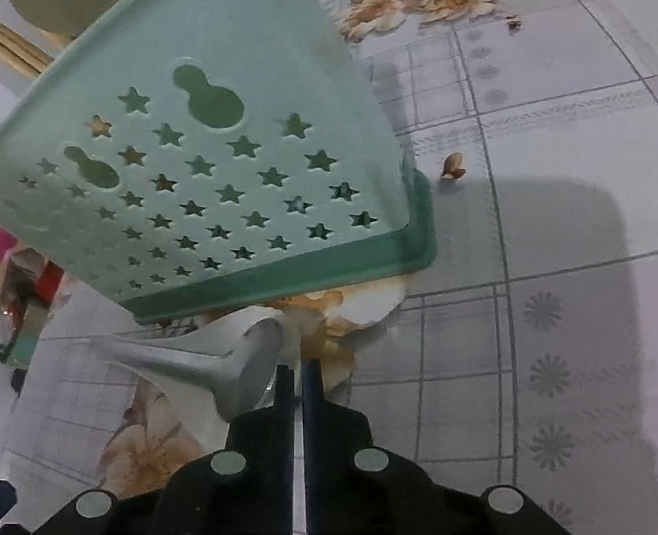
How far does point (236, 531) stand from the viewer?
0.210ft

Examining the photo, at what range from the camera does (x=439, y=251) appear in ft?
0.575

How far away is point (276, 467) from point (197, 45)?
101 mm

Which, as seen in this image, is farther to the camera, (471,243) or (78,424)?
(78,424)

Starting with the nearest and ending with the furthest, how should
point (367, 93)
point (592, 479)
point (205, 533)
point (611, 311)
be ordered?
point (205, 533) < point (592, 479) < point (611, 311) < point (367, 93)

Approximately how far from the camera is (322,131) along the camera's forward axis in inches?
4.87

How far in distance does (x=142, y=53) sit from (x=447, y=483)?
157 millimetres

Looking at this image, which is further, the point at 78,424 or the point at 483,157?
the point at 78,424

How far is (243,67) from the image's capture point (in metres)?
0.104

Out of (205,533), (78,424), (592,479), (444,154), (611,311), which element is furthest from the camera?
(78,424)

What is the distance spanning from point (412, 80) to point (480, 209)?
0.116 metres

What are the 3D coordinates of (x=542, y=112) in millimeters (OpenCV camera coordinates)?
(106, -75, 185)

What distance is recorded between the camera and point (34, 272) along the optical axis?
97.3 centimetres

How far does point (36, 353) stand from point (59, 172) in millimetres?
240

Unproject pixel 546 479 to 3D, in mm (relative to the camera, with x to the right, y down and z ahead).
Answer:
(68, 64, 110)

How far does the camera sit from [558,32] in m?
0.210

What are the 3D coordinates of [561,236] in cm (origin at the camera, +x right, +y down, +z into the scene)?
(9.0, -1.2, 15.0)

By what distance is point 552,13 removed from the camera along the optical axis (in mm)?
222

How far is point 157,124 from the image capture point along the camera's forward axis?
0.121 meters

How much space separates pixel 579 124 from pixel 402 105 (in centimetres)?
10.4

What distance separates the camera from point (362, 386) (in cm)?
15.9

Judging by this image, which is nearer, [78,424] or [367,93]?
[367,93]

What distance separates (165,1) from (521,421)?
0.158 meters
